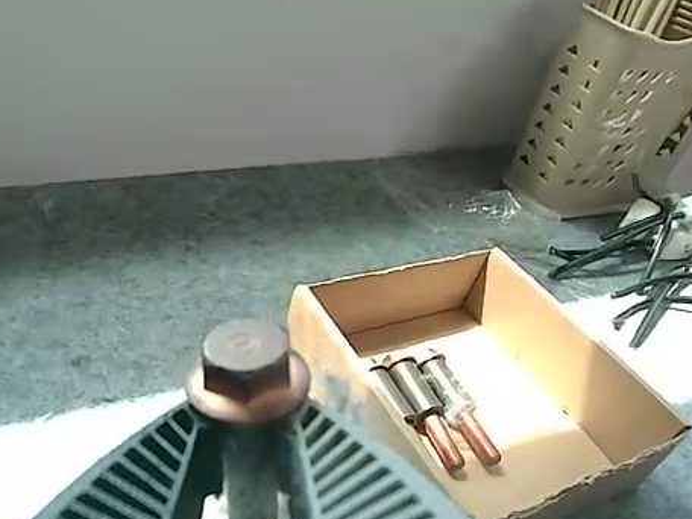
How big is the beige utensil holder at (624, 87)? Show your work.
Real size ≈ 15.4 cm
Edges: (566, 215), (659, 40)
Size in pixels = √((659 − 566)² + (215 − 40)²) = 198 px
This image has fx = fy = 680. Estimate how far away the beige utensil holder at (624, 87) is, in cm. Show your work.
Distance from the camera = focal length × real size / size in pixels = 680 × 15.4 / 198 = 52.9 cm
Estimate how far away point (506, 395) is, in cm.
40.5
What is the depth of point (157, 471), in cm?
10.5
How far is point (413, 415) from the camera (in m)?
0.359
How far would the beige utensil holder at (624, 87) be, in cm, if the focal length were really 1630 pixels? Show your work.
Distance from the camera = focal length × real size / size in pixels = 1630 × 15.4 / 198 = 126.8 cm
